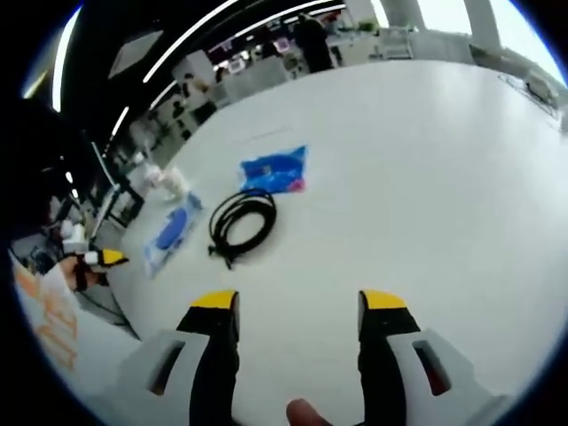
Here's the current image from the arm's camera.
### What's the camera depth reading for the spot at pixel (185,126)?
3548 mm

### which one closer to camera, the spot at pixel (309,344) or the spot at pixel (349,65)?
the spot at pixel (309,344)

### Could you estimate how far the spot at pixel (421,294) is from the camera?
138 mm

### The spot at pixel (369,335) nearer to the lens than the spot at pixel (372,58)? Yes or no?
yes

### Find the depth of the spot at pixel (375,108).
361 mm

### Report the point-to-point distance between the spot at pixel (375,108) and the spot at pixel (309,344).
455 mm

